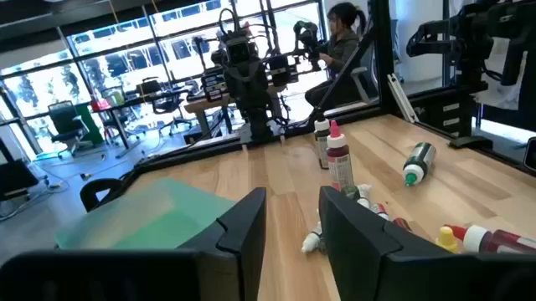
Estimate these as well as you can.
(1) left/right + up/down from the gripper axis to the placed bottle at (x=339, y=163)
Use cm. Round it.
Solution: Right: 10 centimetres, down: 10 centimetres
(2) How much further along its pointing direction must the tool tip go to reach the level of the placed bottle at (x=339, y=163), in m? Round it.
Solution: 0.29 metres
